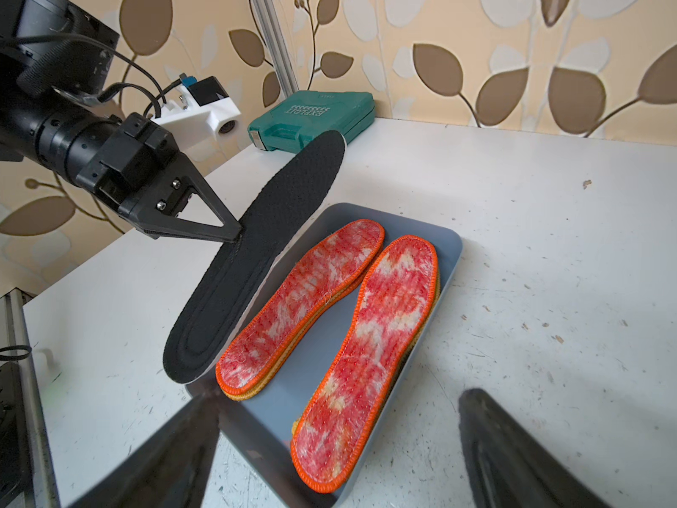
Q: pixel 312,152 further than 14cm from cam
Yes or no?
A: Yes.
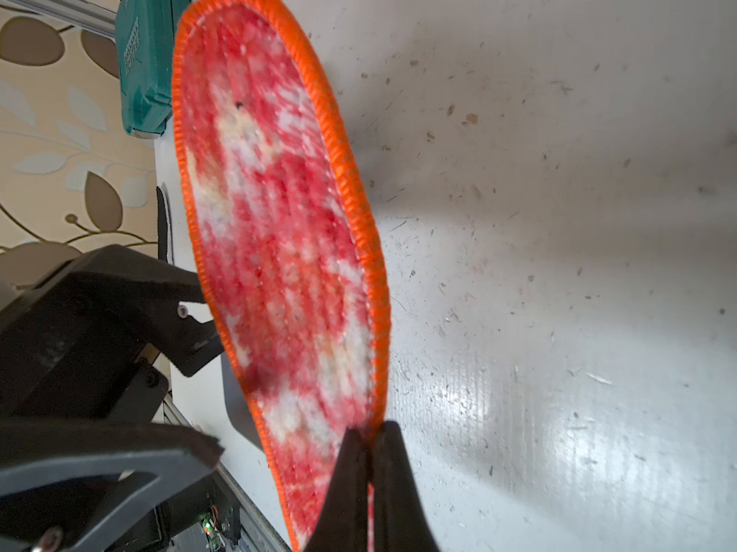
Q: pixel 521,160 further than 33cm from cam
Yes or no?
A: No.
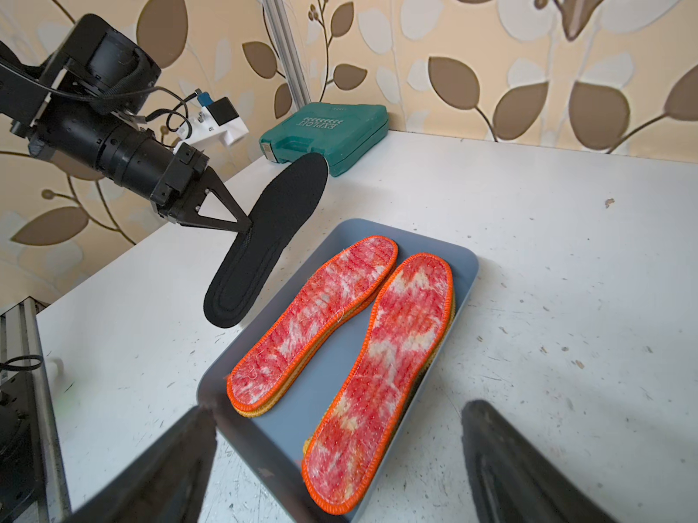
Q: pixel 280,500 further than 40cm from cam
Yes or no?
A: No.
